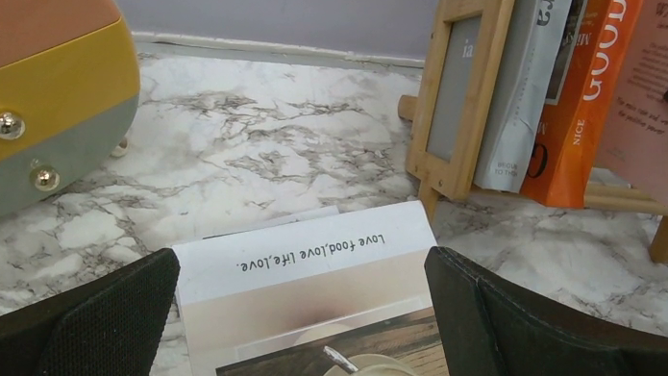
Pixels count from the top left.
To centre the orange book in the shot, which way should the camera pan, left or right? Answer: right
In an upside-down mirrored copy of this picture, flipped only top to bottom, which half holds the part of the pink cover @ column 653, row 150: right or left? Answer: right
